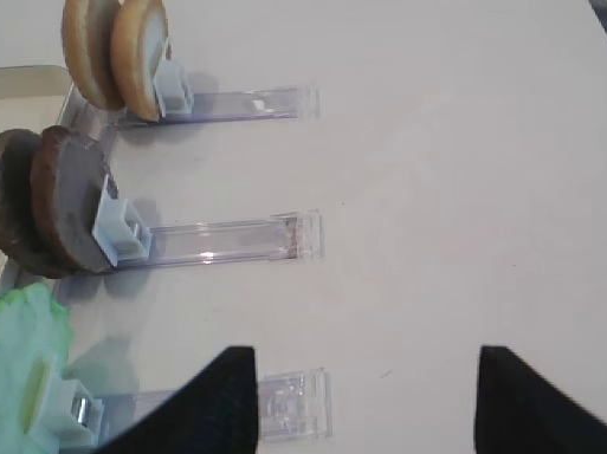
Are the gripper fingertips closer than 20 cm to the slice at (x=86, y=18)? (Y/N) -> N
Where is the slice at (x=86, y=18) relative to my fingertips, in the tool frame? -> 16.0 cm left / 7.7 cm up / 26.3 cm forward
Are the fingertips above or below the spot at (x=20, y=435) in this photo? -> above
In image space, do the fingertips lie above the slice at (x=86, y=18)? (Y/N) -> N
